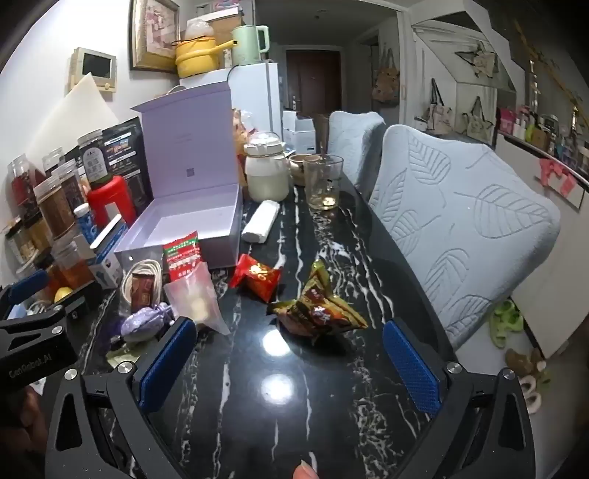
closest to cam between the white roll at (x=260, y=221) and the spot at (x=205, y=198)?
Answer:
white roll at (x=260, y=221)
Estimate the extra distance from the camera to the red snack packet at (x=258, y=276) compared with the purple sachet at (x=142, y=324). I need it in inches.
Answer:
3.4
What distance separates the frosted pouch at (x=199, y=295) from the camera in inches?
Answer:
10.0
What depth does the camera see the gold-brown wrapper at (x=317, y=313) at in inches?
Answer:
8.2
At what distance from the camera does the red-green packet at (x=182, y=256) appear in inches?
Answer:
11.8
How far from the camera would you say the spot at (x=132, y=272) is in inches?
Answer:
11.7
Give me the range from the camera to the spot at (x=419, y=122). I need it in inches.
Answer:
58.9
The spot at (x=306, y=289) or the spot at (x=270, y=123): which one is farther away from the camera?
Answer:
spot at (x=270, y=123)
